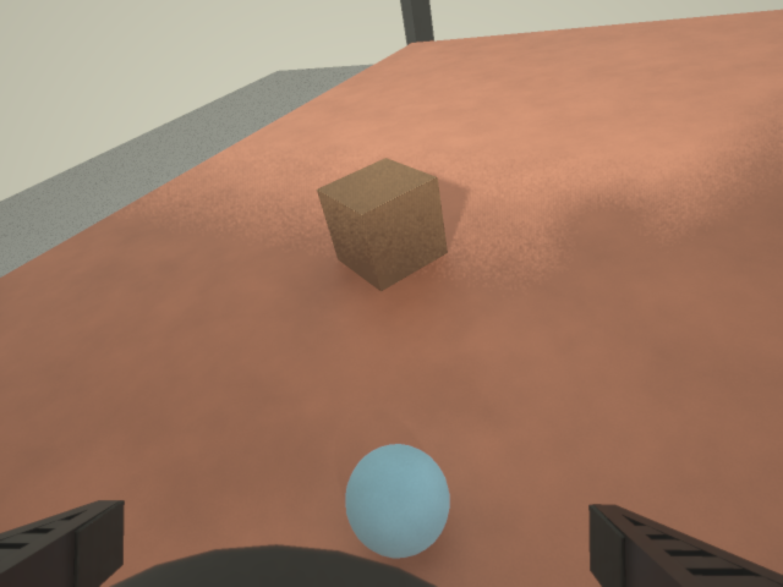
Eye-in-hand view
Operator: Ignoring left-right and up-down, how far ahead of the fingers along the gripper's pointing direction is the cube, in cm? Number only.
Robot: 19.4
Operator: Quick one: is the spot at pixel (578, 546) leftward of the tool tip?
Robot: No
Operator: Compute the depth of the ball in camera coordinates. Report lengths in cm. Number only.
Robot: 16.3
